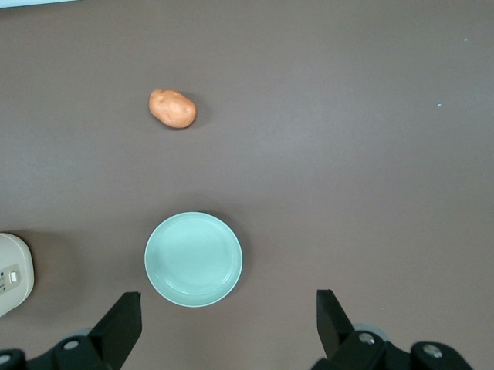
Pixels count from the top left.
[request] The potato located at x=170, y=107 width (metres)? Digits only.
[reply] 0.063
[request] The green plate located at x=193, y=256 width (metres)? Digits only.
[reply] 0.196
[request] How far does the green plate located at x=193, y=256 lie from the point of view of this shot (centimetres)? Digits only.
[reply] 62.1
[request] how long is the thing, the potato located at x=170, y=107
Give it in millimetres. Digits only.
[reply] 91
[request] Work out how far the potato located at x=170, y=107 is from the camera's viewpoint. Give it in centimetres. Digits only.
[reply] 55.4
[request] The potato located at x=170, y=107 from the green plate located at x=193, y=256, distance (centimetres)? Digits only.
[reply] 30.3
